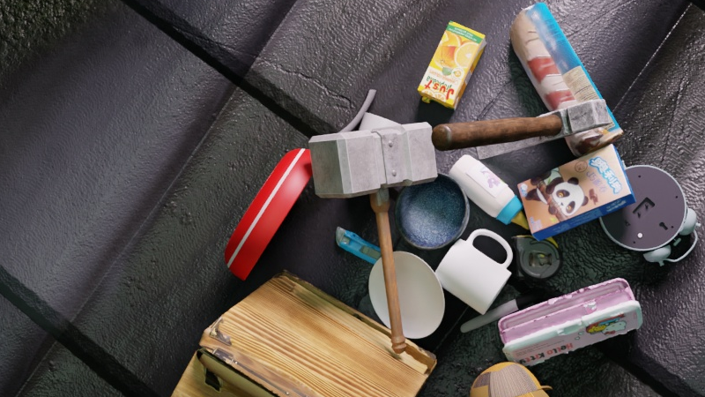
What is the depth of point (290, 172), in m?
1.150
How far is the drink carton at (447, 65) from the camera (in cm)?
122.6
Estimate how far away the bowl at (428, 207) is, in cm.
119.9
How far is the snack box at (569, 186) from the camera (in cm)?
115.7
